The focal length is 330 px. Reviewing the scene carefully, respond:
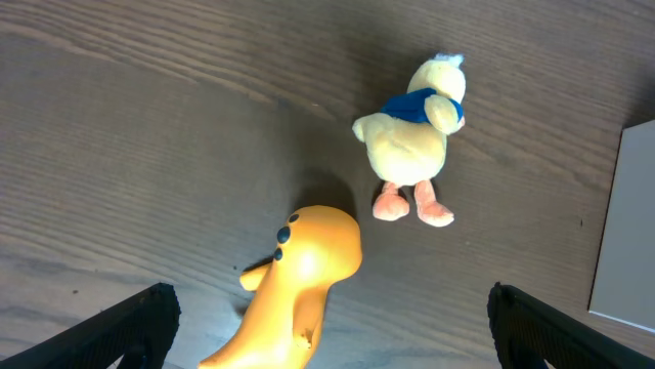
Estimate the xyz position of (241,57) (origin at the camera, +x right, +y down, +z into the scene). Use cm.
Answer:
(-8.7, -12.3, 32.2)

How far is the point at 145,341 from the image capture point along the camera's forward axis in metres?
0.082

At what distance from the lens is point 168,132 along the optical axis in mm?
307

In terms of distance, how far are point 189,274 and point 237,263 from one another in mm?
43

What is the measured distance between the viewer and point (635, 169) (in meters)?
0.301

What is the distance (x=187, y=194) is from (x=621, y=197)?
15.89 inches

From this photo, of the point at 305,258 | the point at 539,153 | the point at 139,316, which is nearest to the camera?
the point at 139,316

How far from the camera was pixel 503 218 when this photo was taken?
12.50 inches

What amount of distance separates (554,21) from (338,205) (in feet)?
0.999

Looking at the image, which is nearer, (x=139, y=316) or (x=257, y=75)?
(x=139, y=316)

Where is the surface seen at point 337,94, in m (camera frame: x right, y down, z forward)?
(0.007, -0.087, 0.323)

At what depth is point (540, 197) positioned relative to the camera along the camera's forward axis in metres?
0.323

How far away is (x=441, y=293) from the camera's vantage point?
0.998 ft

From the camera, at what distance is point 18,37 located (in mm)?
310

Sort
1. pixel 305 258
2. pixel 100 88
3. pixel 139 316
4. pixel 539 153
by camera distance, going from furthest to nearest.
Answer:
pixel 539 153
pixel 100 88
pixel 305 258
pixel 139 316

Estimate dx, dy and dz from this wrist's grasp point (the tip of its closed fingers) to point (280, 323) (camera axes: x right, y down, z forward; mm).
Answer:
(-33, 60, 129)

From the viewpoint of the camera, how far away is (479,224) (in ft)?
1.034

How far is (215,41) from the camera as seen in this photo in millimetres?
322

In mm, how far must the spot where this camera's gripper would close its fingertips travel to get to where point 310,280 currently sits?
148

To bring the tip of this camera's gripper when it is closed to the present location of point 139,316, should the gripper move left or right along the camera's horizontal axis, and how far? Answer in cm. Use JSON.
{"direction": "left", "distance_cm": 4.5}

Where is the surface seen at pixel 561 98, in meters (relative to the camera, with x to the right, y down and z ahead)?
(0.238, -0.088, 0.339)

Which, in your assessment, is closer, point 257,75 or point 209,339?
point 209,339

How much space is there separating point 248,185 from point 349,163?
0.096 meters

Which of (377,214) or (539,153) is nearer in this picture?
(377,214)

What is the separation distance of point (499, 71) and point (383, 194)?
182 mm

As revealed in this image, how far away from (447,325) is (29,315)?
36.4 centimetres

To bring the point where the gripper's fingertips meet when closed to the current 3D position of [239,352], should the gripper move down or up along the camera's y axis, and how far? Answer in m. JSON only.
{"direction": "down", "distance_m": 0.080}
